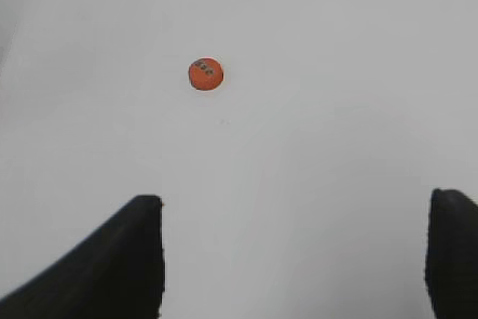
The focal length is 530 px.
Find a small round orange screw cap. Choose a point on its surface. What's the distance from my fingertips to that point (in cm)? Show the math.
Where the fingertips would meet: pixel (297, 232), depth ≈ 12.1 cm
Small round orange screw cap: pixel (205, 70), depth ≈ 46.5 cm
Ahead = object depth − fingertip depth = 46.5 − 12.1 = 34.4 cm
Right of the fingertips ≈ -8.4 cm
Down from the fingertips ≈ -7.0 cm
Distance = √(ahead² + right² + down²) = √(34.4² + (-8.4)² + (-7.0)²) = 36.1 cm
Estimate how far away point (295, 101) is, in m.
0.455
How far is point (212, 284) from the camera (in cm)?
36.2
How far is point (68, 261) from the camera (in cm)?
8.9
